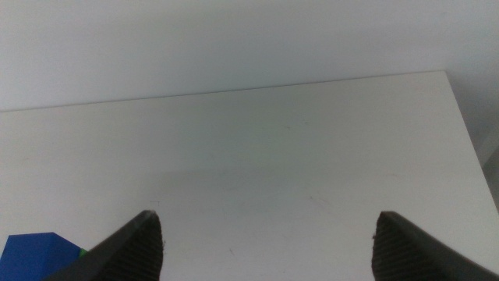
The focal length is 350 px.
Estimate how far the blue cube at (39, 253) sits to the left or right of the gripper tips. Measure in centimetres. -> left: 21.1
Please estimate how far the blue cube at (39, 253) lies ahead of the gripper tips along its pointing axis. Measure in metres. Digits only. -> 0.184
